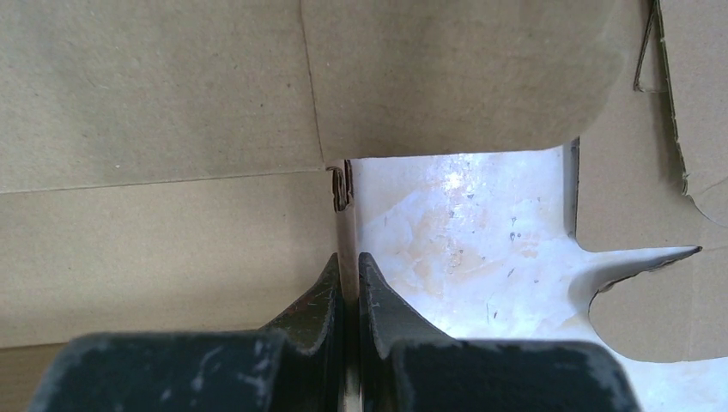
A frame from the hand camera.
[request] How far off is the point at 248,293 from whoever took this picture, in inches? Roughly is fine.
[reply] 6 in, roughly.
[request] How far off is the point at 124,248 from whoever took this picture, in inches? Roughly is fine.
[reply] 6 in, roughly.
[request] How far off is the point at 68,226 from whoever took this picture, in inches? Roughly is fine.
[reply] 6 in, roughly.
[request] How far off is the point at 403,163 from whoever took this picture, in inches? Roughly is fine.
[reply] 6 in, roughly.
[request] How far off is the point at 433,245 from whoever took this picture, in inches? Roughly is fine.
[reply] 6 in, roughly.
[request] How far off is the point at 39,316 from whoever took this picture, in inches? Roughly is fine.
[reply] 6 in, roughly.
